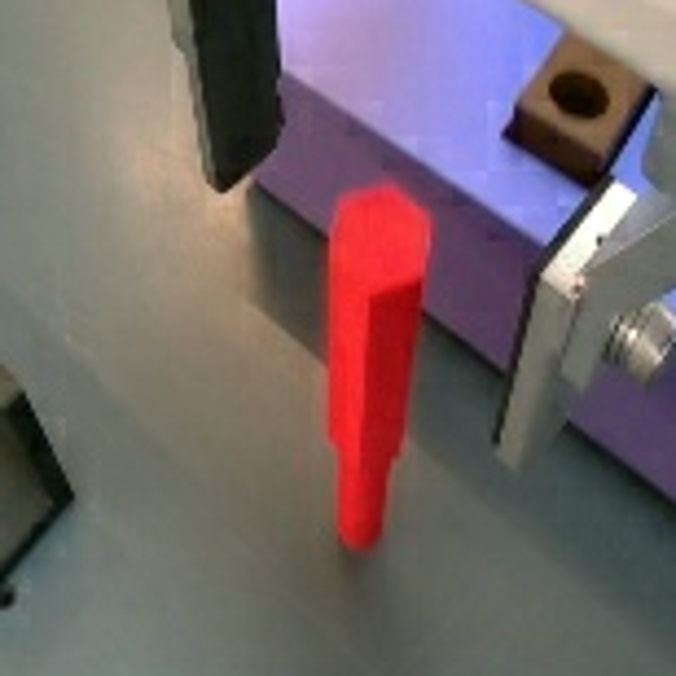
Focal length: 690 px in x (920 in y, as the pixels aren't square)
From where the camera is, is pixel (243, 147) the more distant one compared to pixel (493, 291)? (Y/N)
N
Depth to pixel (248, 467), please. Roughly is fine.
About 0.23 m
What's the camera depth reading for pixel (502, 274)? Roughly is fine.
About 0.22 m
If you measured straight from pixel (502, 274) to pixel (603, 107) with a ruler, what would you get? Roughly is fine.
About 0.05 m
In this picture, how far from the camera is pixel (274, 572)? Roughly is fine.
About 0.21 m
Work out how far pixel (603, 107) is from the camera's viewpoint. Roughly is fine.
About 0.22 m
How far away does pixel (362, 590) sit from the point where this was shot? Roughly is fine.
About 0.21 m
